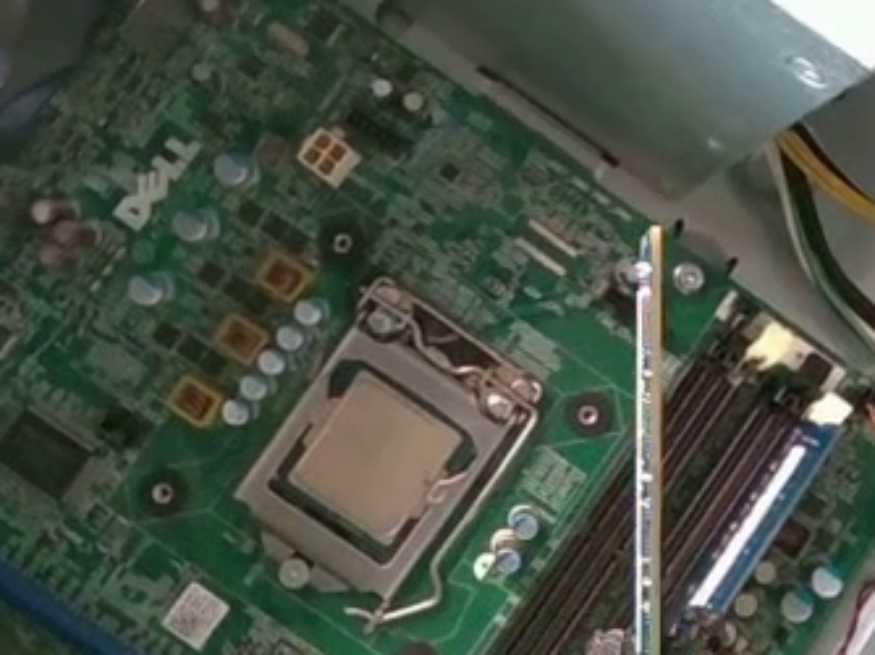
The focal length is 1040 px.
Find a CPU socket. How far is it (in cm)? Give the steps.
Position in the image: (412, 425)
Edges: (312, 571), (466, 336)
Size in the image = √((466 − 312)² + (571 − 336)²) = 281 px
Physical size ≈ 6.8 cm
Distance = focal length × physical size ÷ size in the image = 1040 × 6.8 ÷ 281 = 25.2 cm
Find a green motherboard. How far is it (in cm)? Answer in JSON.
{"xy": [32, 538], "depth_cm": 25.2}
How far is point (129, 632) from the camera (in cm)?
25.3
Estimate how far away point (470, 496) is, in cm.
25.7
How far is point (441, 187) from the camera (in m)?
0.265
